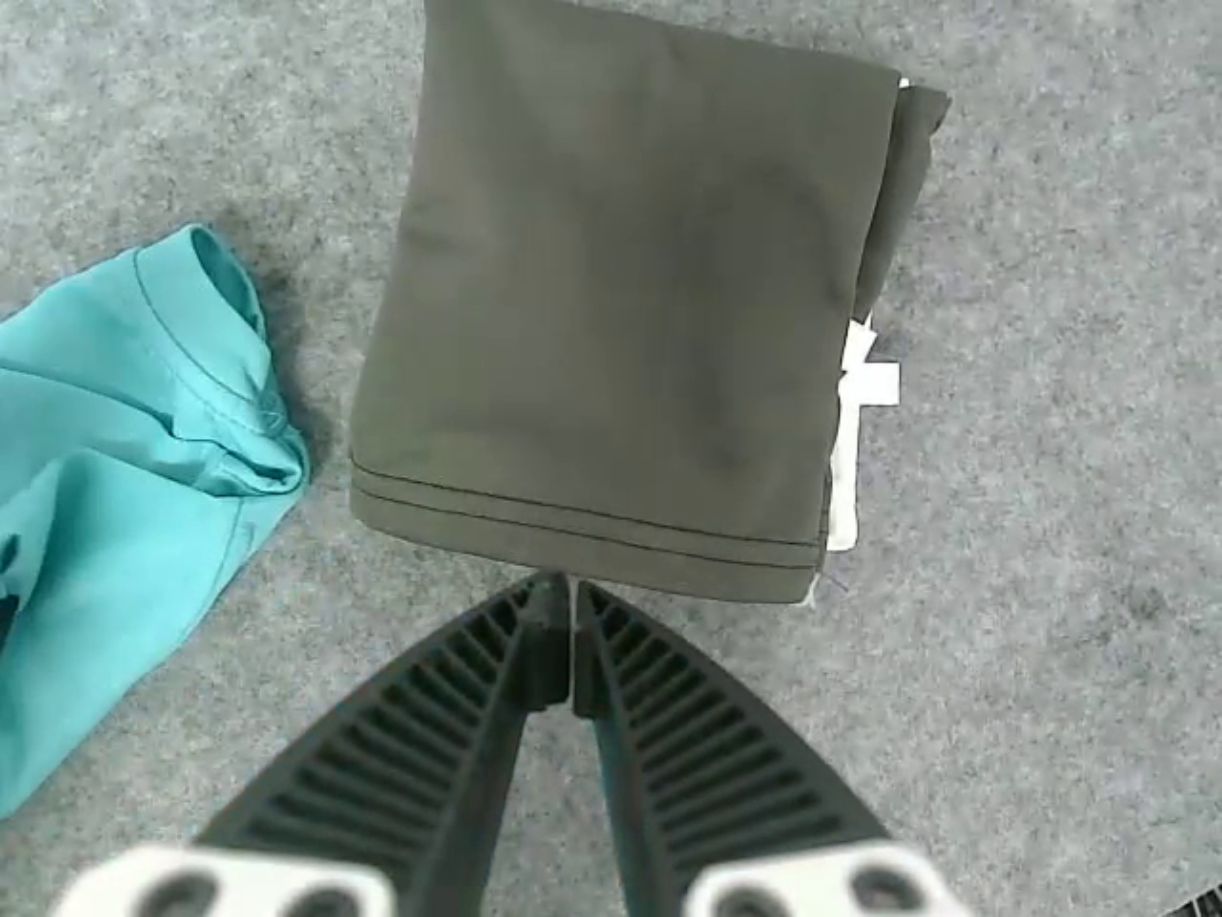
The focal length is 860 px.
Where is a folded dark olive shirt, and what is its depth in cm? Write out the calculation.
Location: (629, 287)
Opposite edges: (397, 255), (843, 341)
Size in pixels = sqrt((843 - 397)^2 + (341 - 255)^2) = 454 px
Physical size: about 13.4 cm
Depth = focal length * physical size / size in pixels = 860 * 13.4 / 454 = 25.4 cm
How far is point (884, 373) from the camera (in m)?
0.279
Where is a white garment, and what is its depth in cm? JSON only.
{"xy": [852, 413], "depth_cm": 27.4}
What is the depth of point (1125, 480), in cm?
30.6
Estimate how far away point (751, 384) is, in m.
0.256
